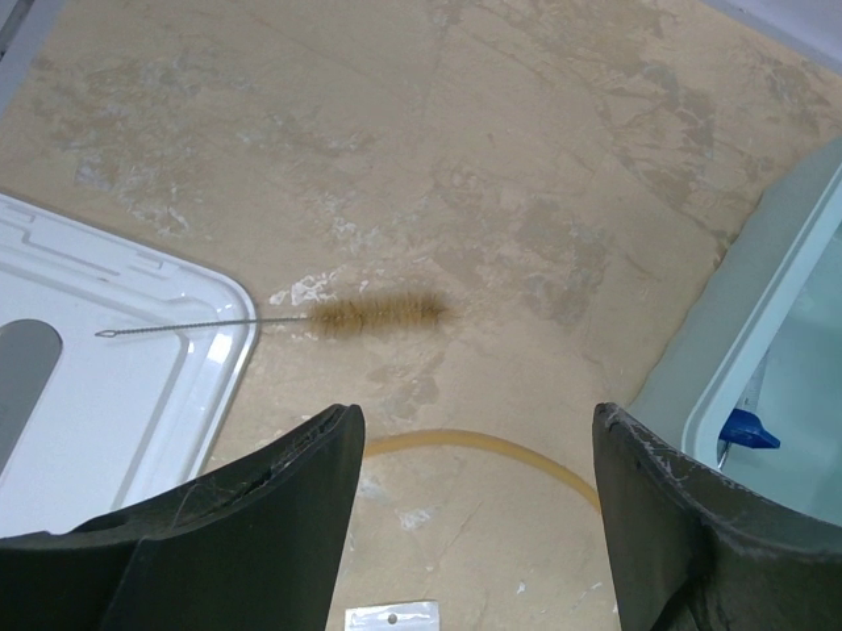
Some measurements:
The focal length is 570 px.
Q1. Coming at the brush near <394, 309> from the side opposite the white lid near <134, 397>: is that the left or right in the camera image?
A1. Right.

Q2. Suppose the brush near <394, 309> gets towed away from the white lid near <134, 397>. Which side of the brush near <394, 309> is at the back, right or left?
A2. Left.

